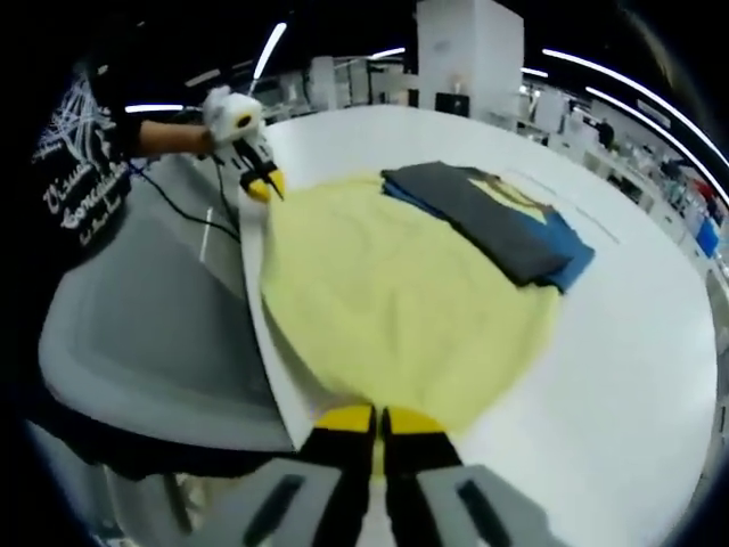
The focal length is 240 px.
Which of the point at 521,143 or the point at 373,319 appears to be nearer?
the point at 373,319

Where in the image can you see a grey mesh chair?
(148,329)

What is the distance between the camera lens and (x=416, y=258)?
212 millimetres

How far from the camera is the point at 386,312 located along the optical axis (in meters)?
0.170

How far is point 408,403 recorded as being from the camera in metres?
0.119

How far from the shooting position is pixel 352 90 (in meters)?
4.255

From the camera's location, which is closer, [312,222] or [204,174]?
[312,222]

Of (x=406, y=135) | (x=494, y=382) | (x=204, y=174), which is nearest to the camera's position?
(x=494, y=382)

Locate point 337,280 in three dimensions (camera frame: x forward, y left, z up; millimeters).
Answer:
(197, 30, 9)

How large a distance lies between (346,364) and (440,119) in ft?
3.922

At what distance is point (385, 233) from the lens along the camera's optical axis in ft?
0.795

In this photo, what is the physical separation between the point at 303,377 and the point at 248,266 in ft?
0.534

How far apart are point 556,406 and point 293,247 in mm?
281

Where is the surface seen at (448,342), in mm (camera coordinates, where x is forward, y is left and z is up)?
(151, -49, -33)

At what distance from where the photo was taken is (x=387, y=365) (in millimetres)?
138

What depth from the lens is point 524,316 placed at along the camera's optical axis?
0.537 ft

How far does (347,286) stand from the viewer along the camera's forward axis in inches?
7.55

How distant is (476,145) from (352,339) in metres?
0.691
